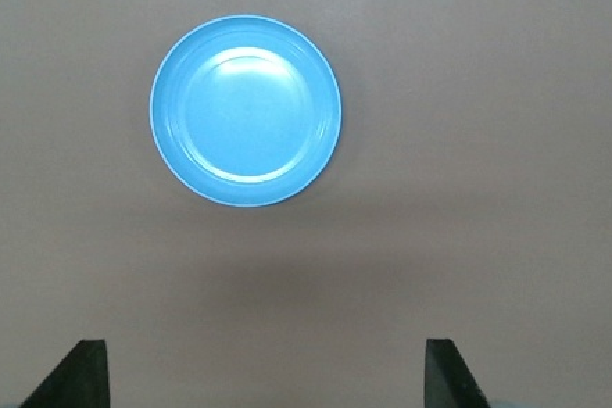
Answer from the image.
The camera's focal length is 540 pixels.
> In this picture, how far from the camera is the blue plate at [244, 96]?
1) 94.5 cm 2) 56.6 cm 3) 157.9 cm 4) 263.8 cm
2)
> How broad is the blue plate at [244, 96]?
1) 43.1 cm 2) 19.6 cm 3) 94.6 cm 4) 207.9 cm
2)
